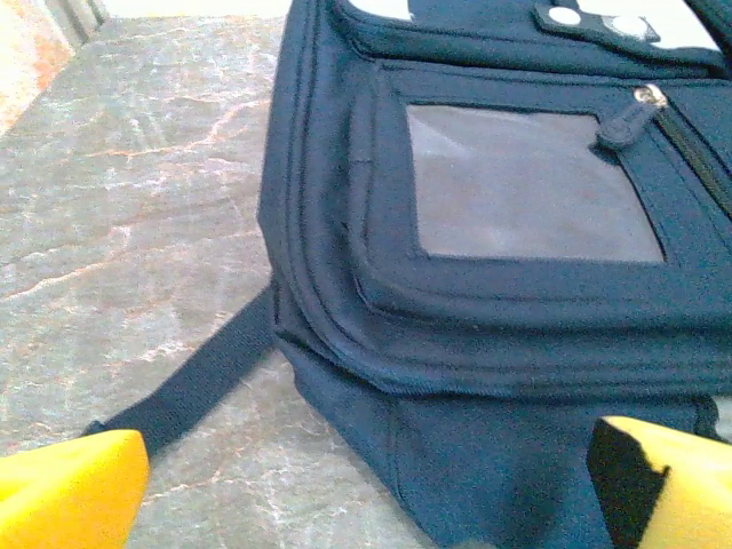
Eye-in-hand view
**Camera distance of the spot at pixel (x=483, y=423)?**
Close to 12.5 cm.

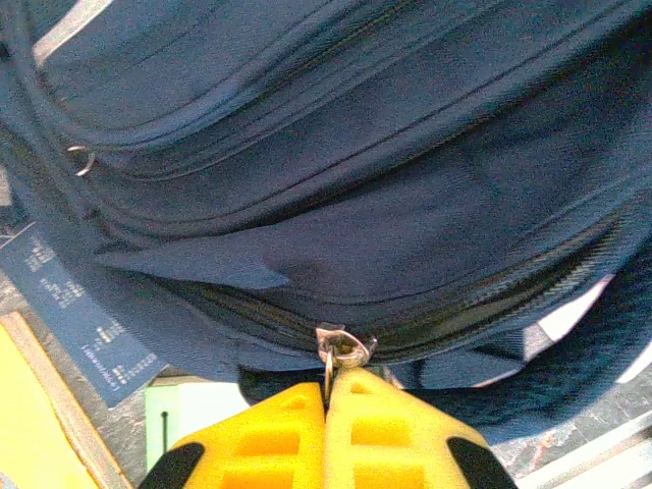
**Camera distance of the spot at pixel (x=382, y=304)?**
Close to 10.4 cm.

